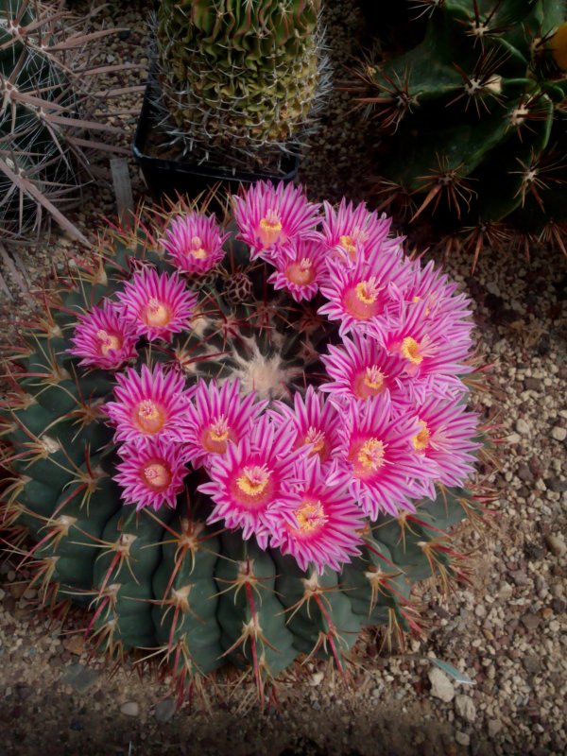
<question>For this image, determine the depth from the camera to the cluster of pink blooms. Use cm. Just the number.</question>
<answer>37.0</answer>
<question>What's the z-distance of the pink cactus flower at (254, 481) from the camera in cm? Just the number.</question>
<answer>35.1</answer>
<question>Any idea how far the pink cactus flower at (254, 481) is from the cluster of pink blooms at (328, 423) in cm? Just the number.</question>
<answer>3.6</answer>
